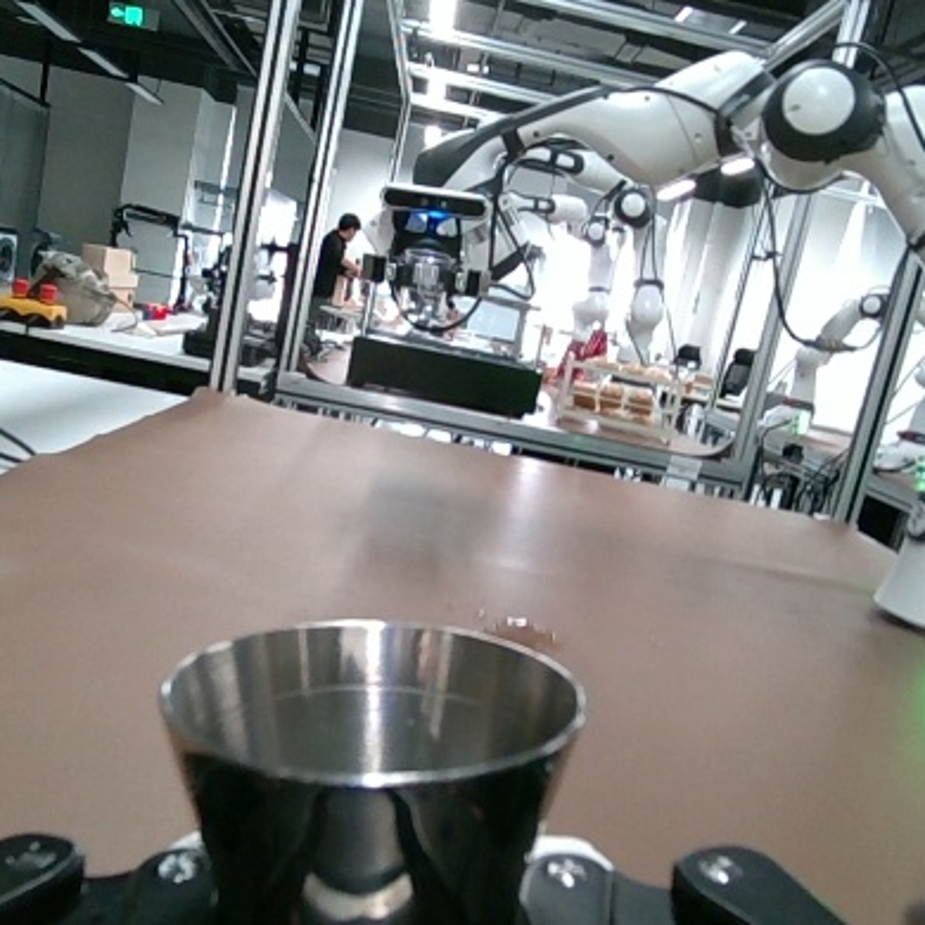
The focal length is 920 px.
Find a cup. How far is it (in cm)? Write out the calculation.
Position in the image: (420, 779)
Edges: (202, 833), (537, 827)
Size in pixels = √((537 - 202)² + (833 - 827)²) = 335 px
Actual size ≈ 5.0 cm
Depth = focal length · actual size / size in pixels = 920 · 5.0 / 335 = 13.7 cm
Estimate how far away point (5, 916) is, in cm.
12.7
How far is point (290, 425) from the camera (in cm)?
149.8
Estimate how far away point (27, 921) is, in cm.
13.1
